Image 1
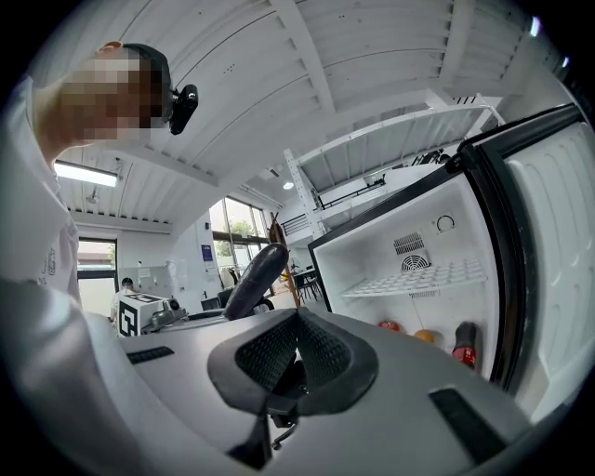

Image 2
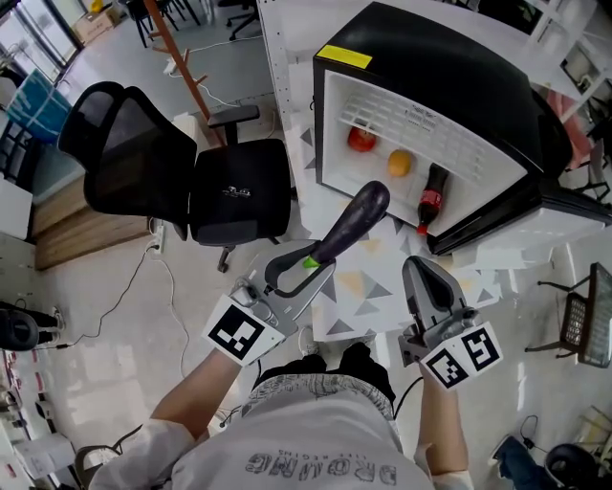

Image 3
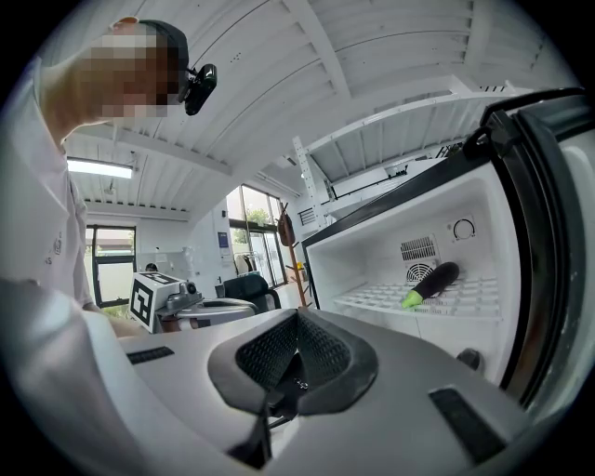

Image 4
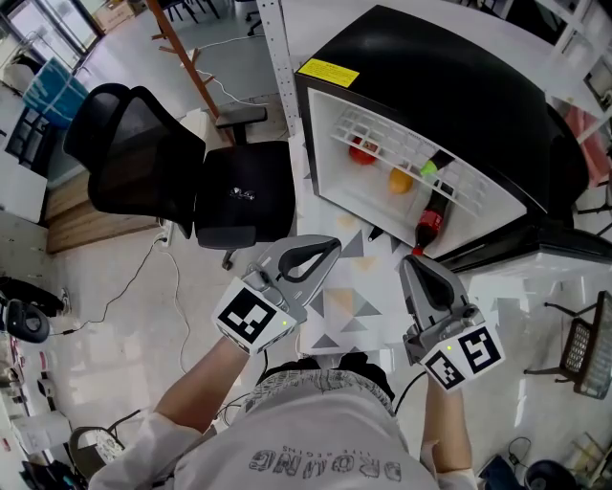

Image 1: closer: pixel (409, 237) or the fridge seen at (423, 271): The fridge seen at (423, 271).
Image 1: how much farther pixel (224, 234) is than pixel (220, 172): 2.23 m.
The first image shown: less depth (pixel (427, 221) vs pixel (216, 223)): Pixel (427, 221).
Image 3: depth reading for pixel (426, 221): 0.26 m.
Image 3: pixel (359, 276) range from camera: 0.41 m.
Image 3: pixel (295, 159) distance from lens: 4.29 m.
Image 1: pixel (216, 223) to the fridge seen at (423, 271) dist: 4.60 m.
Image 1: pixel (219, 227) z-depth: 3.98 m.
